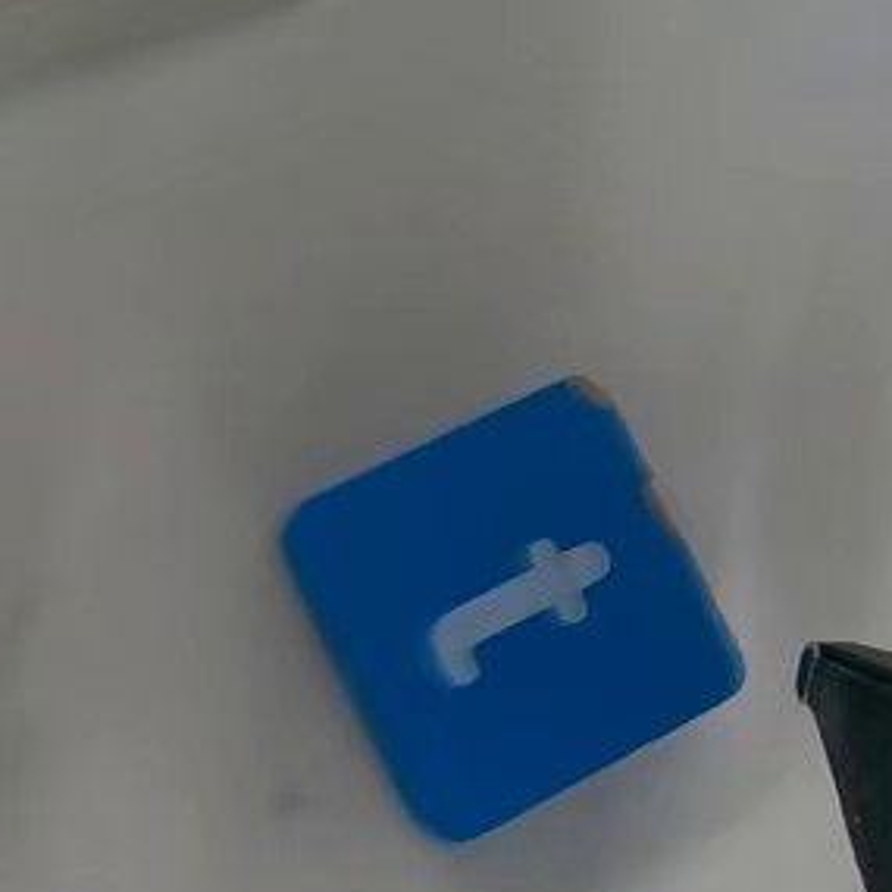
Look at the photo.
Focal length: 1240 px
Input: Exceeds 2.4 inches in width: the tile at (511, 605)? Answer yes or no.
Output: No
